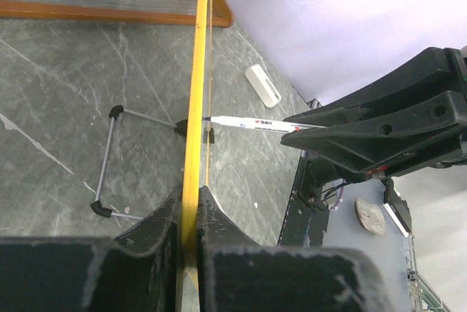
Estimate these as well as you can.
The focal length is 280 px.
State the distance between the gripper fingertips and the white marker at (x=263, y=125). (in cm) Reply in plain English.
The gap between the jaw tips and the white marker at (x=263, y=125) is about 11.6 cm.

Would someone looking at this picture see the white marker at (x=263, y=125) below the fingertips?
No.

